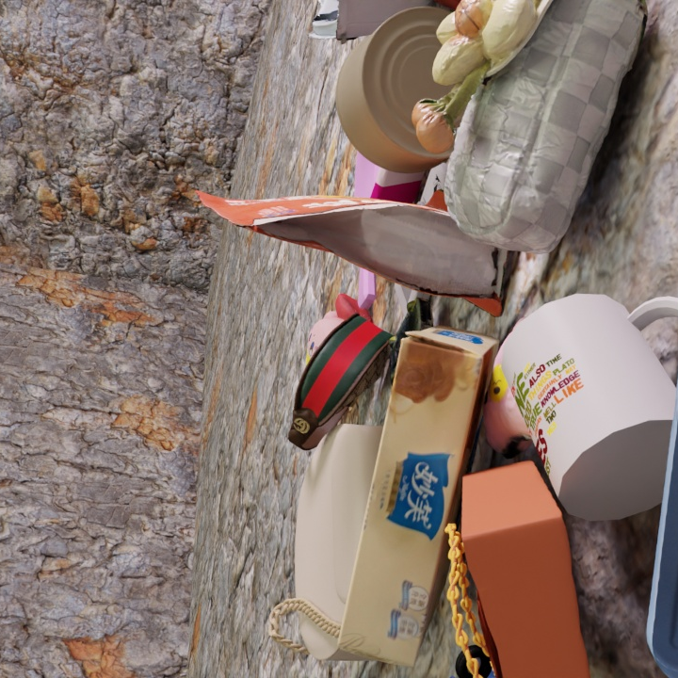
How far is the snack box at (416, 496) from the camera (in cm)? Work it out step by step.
Endpoints: (453, 328), (380, 661)
True span ≈ 23.9 cm
Apparent span = sqrt((453 - 380)^2 + (661 - 328)^2) = 341 px
Focal length ≈ 860 px
Depth = focal length * true span / apparent span = 860 * 23.9 / 341 = 60.3 cm
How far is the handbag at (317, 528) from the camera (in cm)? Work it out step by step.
Endpoints: (338, 425), (323, 659)
True span ≈ 22.0 cm
Apparent span = sqrt((338 - 323)^2 + (659 - 425)^2) = 234 px
Depth = focal length * true span / apparent span = 860 * 22.0 / 234 = 80.9 cm
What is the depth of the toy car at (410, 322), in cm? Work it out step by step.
Endpoints: (422, 294), (388, 384)
True span ≈ 9.0 cm
Apparent span = sqrt((422 - 388)^2 + (384 - 294)^2) = 96 px
Depth = focal length * true span / apparent span = 860 * 9.0 / 96 = 80.6 cm
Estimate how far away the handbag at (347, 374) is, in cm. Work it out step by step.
Endpoints: (386, 331), (288, 441)
True span ≈ 15.0 cm
Apparent span = sqrt((386 - 288)^2 + (441 - 331)^2) = 147 px
Depth = focal length * true span / apparent span = 860 * 15.0 / 147 = 87.8 cm
